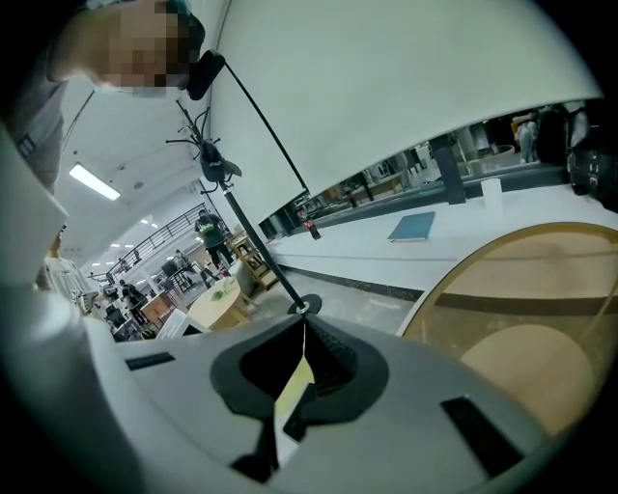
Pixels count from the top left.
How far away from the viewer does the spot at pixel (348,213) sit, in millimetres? 1034 millimetres
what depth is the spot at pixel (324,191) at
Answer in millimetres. 925 millimetres
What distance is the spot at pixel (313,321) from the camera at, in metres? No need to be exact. 0.09 metres
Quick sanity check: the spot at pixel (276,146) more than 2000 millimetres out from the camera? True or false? False
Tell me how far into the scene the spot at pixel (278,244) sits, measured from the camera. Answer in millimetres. 1943 millimetres
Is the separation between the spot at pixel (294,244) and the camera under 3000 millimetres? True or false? True
